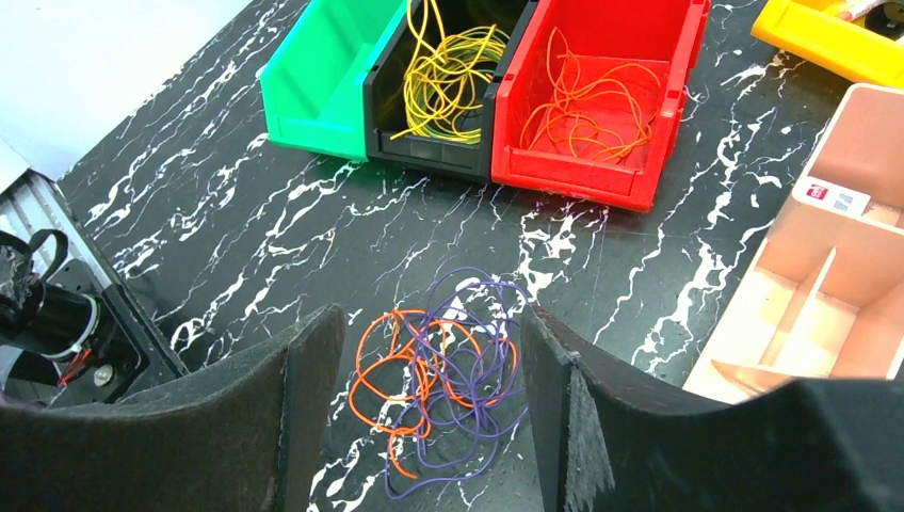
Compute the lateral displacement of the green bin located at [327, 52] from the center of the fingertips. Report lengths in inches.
4.7 to the left

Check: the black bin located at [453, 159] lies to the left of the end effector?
no

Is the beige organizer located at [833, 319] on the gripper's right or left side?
right

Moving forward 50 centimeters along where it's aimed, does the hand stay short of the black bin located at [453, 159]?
no

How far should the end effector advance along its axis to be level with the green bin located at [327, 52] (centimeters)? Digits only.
40.3

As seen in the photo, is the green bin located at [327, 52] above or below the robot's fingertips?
above

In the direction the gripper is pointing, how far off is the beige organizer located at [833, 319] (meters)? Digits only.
0.061

